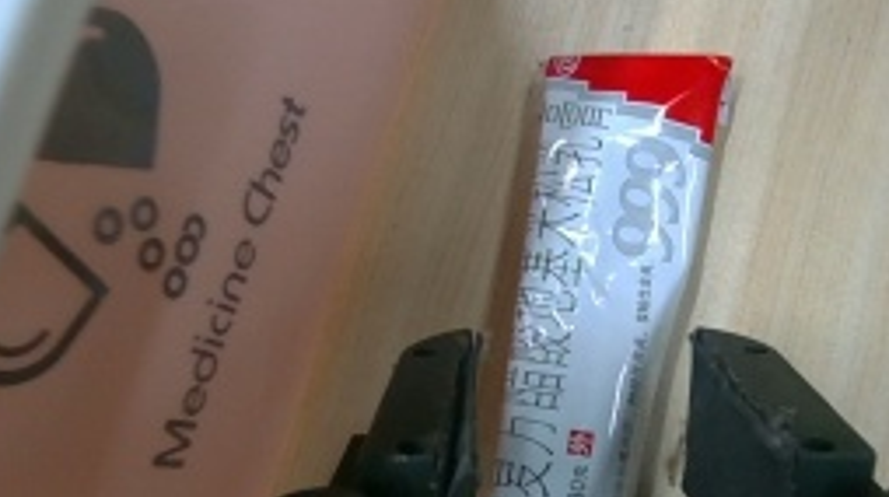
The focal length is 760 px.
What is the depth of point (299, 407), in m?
0.137
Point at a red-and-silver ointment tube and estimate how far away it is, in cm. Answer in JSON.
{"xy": [631, 117], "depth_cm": 11.7}
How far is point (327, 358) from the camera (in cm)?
14.0
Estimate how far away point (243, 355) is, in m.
0.115
